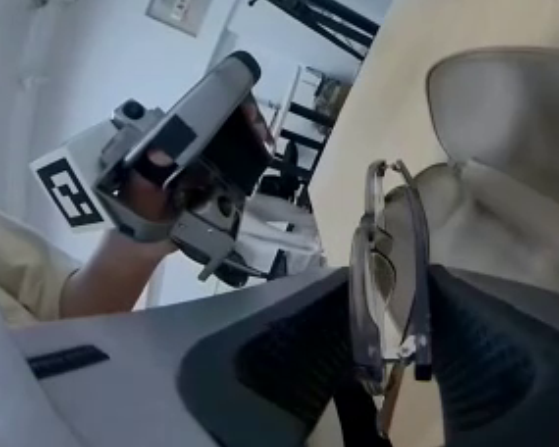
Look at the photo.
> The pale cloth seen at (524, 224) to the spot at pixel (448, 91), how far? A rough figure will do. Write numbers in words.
Eight centimetres
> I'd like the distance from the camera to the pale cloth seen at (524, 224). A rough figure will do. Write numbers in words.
Eleven centimetres
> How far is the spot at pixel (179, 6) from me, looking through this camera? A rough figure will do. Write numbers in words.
Two hundred sixty-three centimetres
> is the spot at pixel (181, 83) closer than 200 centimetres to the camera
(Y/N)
N
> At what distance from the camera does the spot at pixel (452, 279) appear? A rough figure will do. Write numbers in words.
Nine centimetres
